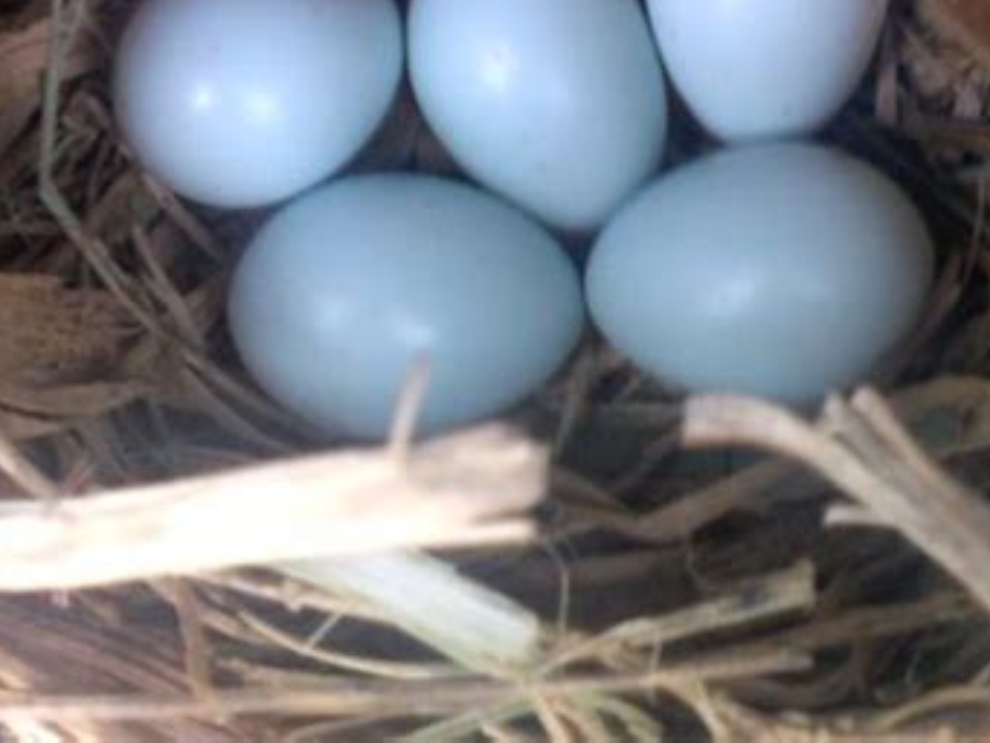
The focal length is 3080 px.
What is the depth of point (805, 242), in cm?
24.0
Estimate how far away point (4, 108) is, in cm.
25.5
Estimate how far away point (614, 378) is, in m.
0.258
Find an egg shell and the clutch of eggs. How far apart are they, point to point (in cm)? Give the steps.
Egg shell: pixel (402, 303), depth: about 24.3 cm
Clutch of eggs: pixel (550, 143), depth: about 24.9 cm
Offset in the image plane: about 1.7 cm
Depth offset = 24.9 - 24.3 = 0.6 cm
Total distance = sqrt(offset in the image plane^2 + depth offset^2) = sqrt(1.7^2 + 0.6^2) = 1.8 cm
